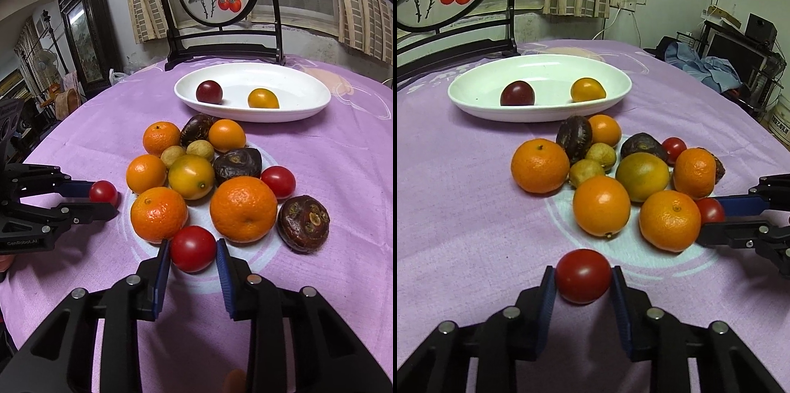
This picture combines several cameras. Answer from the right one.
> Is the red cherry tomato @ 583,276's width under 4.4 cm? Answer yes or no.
yes
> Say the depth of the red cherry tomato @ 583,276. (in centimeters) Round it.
10
